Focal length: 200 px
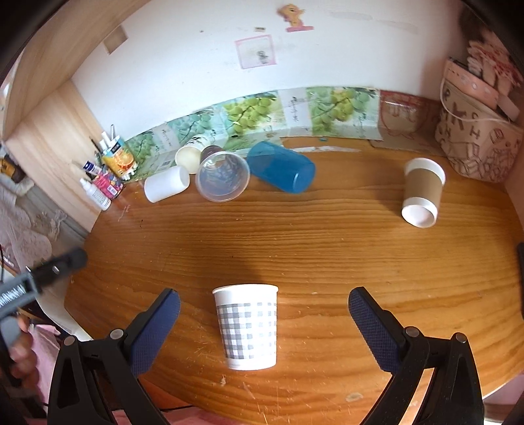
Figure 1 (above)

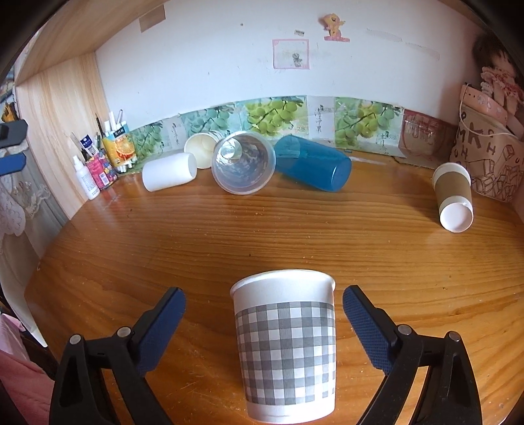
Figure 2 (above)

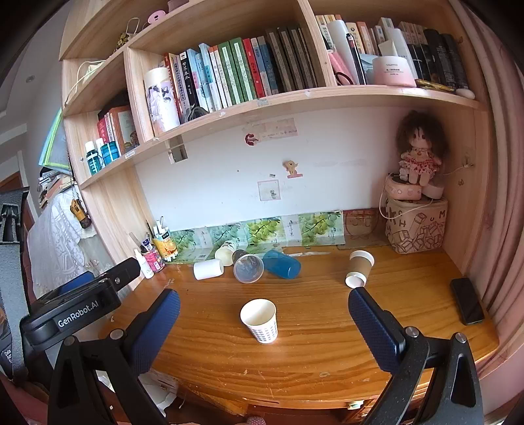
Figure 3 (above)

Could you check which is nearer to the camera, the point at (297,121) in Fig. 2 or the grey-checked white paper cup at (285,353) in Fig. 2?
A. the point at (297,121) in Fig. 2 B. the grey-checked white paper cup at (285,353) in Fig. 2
B
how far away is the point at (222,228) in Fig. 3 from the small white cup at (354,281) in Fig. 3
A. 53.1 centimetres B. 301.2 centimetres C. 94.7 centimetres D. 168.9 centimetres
A
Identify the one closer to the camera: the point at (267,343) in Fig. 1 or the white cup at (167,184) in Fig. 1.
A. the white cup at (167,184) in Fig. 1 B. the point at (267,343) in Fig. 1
B
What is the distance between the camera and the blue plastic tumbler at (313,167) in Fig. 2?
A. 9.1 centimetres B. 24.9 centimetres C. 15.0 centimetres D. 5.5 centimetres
B
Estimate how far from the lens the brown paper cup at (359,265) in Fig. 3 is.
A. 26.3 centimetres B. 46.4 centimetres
B
